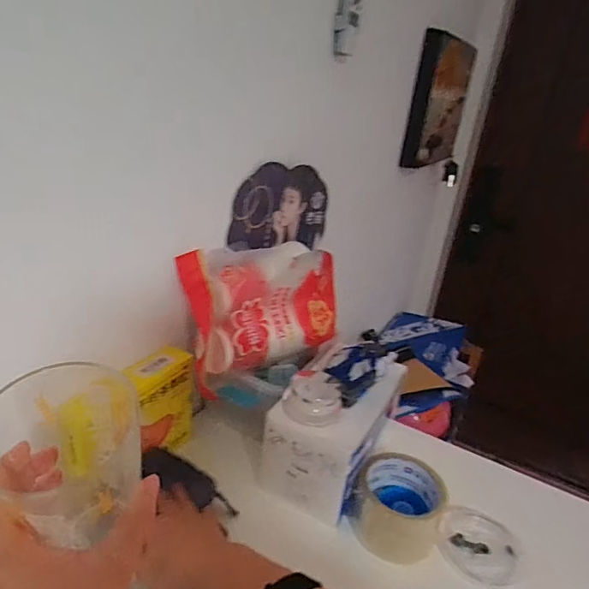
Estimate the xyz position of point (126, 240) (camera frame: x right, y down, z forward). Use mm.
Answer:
(-320, -104, 909)

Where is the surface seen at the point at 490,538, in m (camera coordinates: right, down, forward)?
(0.206, 0.256, 0.503)

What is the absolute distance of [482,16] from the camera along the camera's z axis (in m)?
1.540

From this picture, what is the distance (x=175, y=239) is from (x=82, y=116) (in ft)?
0.873

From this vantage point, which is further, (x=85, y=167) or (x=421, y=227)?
(x=421, y=227)

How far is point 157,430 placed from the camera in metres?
0.530

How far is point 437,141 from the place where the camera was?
50.41 inches

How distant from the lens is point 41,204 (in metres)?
0.832

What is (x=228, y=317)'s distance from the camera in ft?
1.732

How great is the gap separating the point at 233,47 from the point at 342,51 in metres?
0.308

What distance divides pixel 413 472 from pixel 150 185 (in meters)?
0.690

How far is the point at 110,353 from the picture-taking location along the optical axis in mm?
902

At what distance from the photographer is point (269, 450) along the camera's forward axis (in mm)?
510

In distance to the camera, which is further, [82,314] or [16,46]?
[82,314]

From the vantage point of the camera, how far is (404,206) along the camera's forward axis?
168.2cm

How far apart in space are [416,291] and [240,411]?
4.481 ft

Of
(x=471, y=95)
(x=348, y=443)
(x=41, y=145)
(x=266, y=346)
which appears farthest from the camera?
(x=471, y=95)

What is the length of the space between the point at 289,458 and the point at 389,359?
179 mm

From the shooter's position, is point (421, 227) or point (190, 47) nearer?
point (190, 47)

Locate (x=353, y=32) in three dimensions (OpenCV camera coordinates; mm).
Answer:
(88, -393, 718)

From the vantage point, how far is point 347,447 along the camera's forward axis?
0.471 meters

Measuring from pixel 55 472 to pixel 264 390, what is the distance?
0.873ft

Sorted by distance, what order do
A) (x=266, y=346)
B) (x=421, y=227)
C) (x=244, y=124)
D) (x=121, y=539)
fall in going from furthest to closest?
(x=421, y=227), (x=244, y=124), (x=266, y=346), (x=121, y=539)
